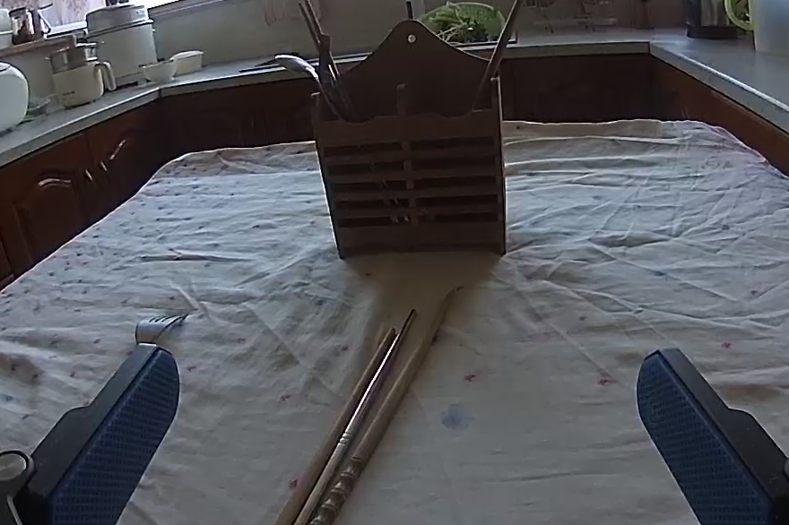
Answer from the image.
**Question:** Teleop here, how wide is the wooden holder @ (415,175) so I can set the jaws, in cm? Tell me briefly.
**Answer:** I'd estimate 14.3 cm.

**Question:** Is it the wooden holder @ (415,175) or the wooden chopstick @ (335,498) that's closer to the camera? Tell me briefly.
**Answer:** That would be the wooden chopstick.

